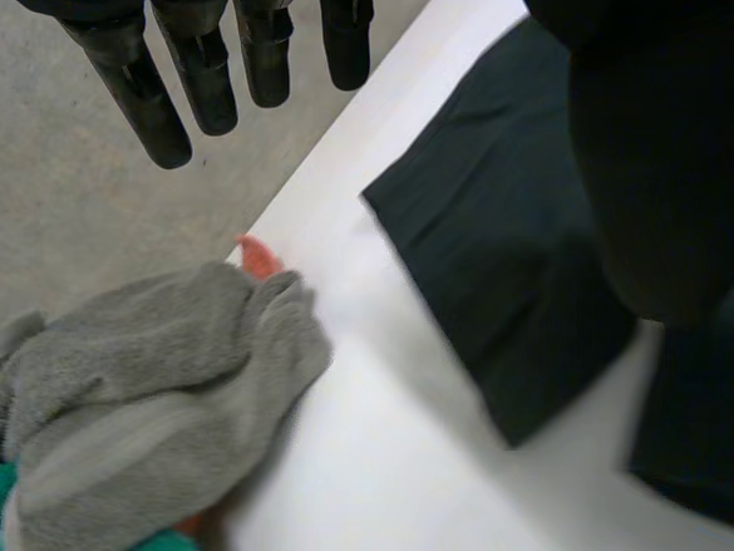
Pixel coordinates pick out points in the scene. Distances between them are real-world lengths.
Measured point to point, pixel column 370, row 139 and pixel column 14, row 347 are 361 millimeters apart.
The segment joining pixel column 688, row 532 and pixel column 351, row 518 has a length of 145 millimeters.
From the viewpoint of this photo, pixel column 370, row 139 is 517 millimeters away.
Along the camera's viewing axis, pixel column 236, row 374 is 325 millimeters out.
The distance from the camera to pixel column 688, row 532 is 145 millimeters.
